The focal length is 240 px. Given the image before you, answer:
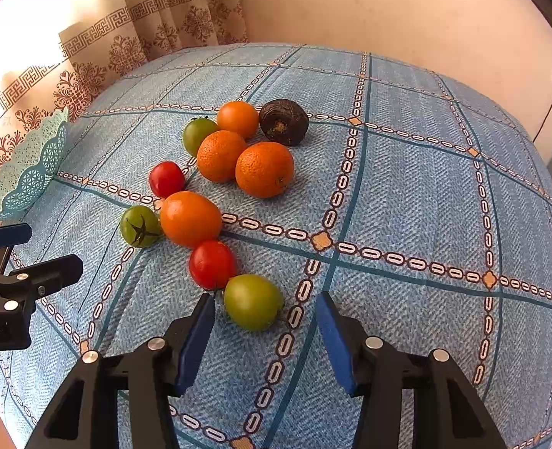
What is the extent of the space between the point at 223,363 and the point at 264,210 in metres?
0.10

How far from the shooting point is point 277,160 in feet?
0.46

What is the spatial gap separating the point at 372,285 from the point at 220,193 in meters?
0.12

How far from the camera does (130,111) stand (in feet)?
0.86

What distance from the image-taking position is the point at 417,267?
0.13 meters

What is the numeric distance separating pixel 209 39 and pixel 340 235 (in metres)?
0.80

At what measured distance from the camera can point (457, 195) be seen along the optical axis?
0.15 m

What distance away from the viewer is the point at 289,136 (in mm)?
179

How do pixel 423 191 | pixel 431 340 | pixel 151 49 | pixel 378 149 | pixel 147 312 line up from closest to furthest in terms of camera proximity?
pixel 431 340
pixel 147 312
pixel 423 191
pixel 378 149
pixel 151 49

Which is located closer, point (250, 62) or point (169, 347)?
point (169, 347)

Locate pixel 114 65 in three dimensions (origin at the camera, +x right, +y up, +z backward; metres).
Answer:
(-0.404, 0.419, -0.397)

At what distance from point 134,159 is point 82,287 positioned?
13.3 cm

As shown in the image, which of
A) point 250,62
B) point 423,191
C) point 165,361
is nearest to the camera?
point 165,361

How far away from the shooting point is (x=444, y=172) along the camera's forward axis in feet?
0.53

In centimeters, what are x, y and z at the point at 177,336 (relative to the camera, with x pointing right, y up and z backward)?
(-3.7, -4.2, -7.7)

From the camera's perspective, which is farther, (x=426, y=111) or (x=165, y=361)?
(x=426, y=111)

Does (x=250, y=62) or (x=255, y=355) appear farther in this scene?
(x=250, y=62)

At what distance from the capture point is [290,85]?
24.4cm

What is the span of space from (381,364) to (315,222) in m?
0.10

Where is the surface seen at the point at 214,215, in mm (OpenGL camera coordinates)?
(-36, 6, -136)

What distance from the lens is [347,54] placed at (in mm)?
317

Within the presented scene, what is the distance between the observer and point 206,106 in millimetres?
240

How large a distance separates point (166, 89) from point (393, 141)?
0.30 meters
